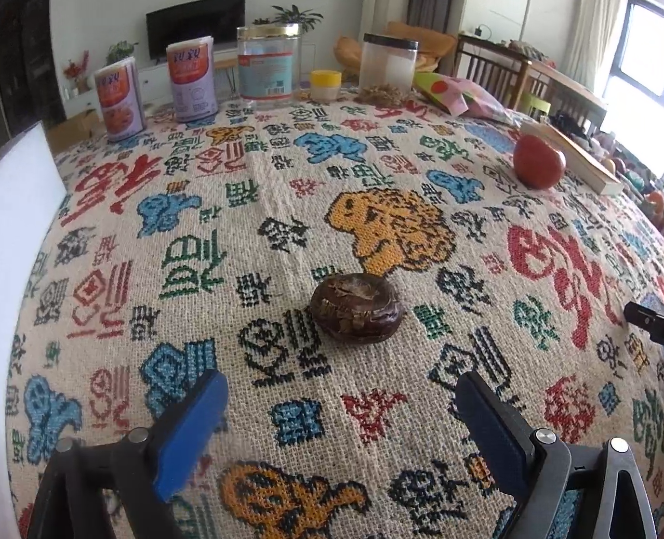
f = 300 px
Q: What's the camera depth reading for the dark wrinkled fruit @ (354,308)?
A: Approximately 128 mm
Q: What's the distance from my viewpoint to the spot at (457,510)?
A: Approximately 90 mm
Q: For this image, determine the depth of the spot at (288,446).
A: Approximately 110 mm
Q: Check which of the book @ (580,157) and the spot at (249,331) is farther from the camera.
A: The book @ (580,157)
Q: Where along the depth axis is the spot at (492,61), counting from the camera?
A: Approximately 1477 mm
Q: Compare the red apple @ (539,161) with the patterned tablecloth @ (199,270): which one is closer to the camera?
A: The patterned tablecloth
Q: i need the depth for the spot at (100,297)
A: Approximately 153 mm
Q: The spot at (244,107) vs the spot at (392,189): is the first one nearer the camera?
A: No
